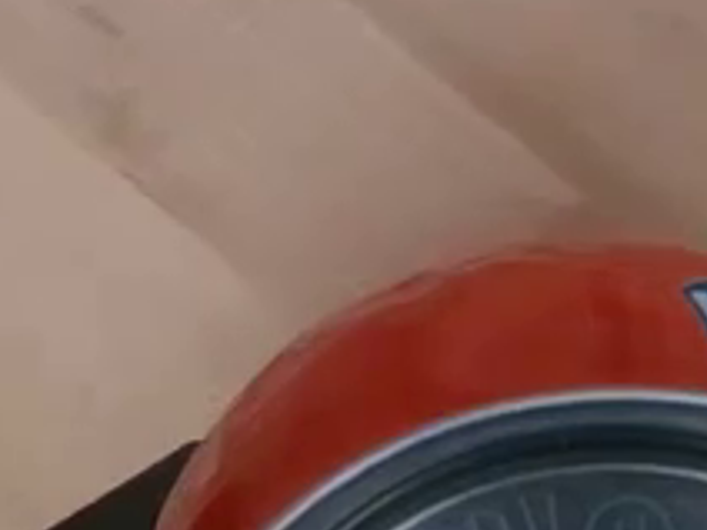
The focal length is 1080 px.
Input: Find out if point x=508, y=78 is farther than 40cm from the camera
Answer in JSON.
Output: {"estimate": false}
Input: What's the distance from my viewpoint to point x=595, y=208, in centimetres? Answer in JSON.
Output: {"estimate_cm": 17.1}
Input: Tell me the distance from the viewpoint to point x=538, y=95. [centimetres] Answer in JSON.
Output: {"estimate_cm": 17.0}
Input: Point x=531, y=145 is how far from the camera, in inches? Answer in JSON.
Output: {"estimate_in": 6.8}
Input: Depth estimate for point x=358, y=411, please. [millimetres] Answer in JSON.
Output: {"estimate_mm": 67}
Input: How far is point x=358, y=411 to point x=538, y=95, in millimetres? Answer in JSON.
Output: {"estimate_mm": 113}
